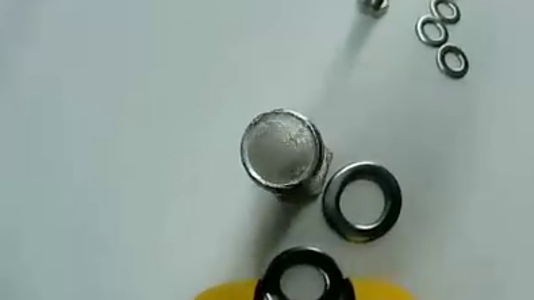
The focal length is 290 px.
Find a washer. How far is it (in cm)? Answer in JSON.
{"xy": [369, 172], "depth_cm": 12.4}
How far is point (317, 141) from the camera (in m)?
0.06
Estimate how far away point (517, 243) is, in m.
0.12
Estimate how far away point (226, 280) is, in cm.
12.2
